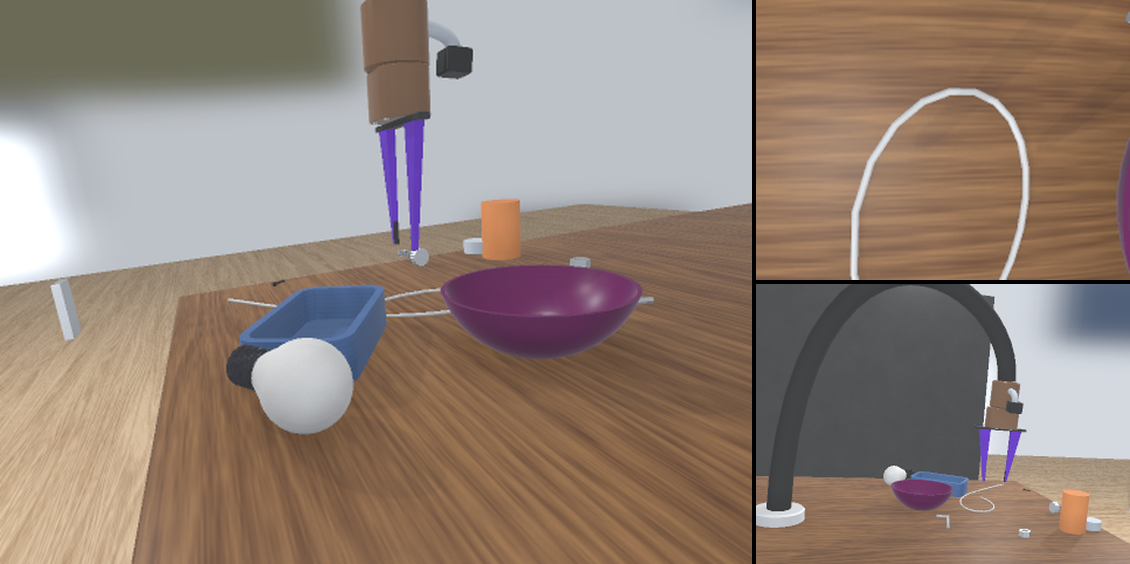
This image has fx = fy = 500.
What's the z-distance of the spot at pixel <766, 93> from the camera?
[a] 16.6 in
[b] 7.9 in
b
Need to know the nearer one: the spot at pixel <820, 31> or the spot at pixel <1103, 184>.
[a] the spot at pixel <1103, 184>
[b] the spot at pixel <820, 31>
b
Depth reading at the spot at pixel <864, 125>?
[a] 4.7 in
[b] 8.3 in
b
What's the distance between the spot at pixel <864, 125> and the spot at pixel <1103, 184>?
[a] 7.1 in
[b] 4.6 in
b
